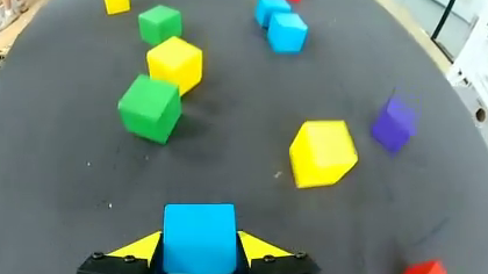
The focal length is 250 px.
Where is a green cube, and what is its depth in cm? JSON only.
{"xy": [150, 108], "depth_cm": 14.4}
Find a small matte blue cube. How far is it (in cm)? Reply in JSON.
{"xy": [199, 232], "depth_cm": 9.4}
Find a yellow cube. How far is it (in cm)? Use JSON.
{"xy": [323, 154], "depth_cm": 13.0}
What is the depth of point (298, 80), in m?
0.205
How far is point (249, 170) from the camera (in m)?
0.158
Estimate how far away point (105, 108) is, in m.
0.181
